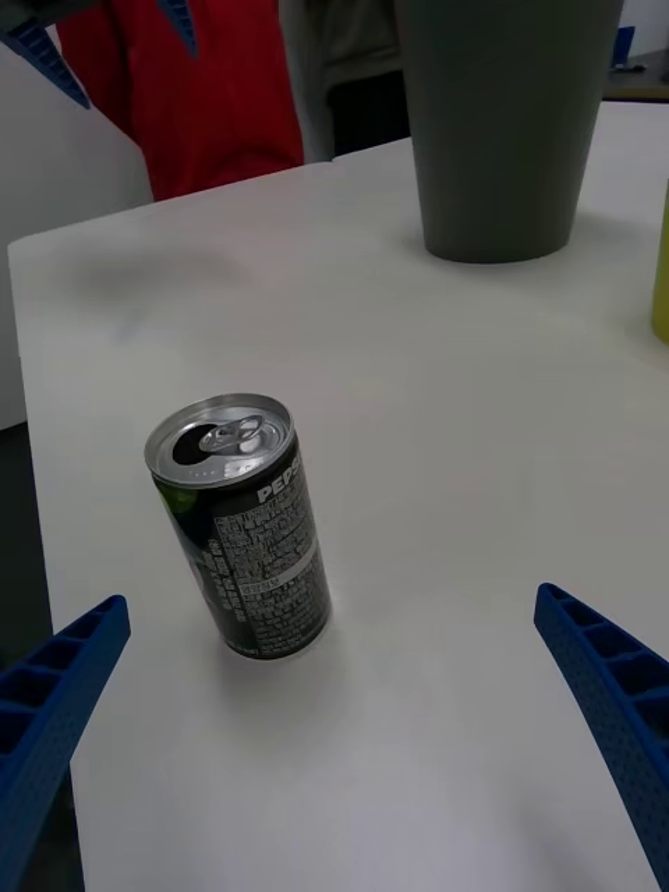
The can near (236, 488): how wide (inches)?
Somewhere near 1.8in.
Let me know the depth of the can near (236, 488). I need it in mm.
The can near (236, 488) sits about 171mm away.
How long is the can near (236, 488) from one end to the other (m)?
Somewhere around 0.109m.
